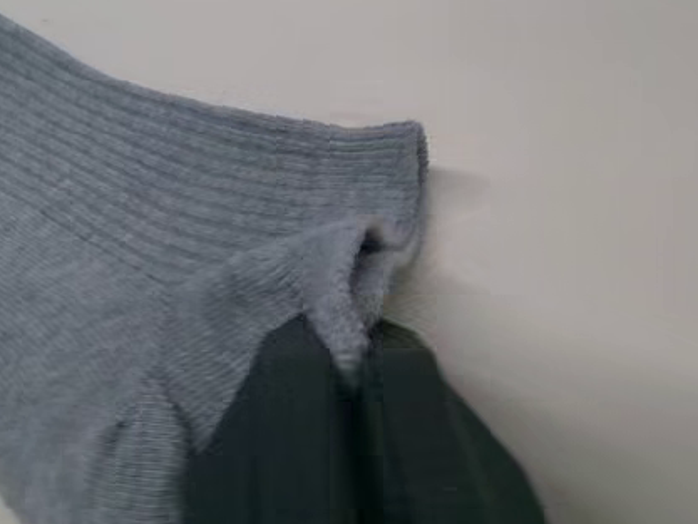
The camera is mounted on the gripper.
Which one is closer to the lens, the spot at <645, 504> or the fabric at <74, 250>, in this image?
the spot at <645, 504>

In this picture, how far from the camera is the spot at <211, 111>? Round it.
13 centimetres

Which has more distance from the camera: the spot at <441, 206> or the spot at <424, 377>?
the spot at <441, 206>

If I'm looking through this camera, how far away is the spot at <354, 344>? Round it.
8 centimetres

Along the viewing direction, how far away is the spot at <335, 288>? Round it.
9 centimetres

distance the spot at <441, 206> and the fabric at <74, 250>
Round it.
7 centimetres

What's the range from the camera to the spot at <32, 431>? Round it.
10 centimetres

